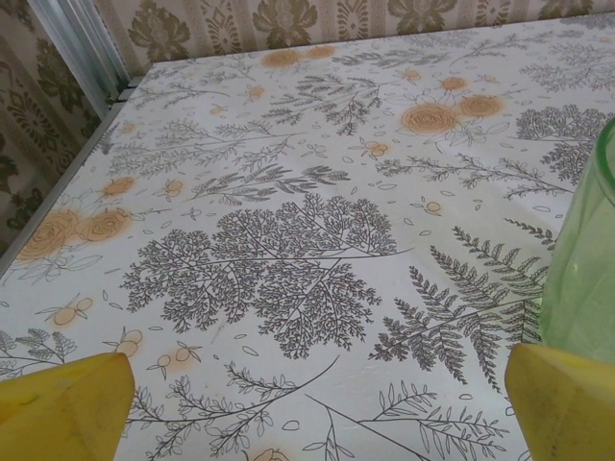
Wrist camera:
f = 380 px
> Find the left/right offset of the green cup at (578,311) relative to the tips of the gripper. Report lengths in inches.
right by 3.6 inches
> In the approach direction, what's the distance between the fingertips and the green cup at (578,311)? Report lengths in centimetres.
about 3.4 centimetres
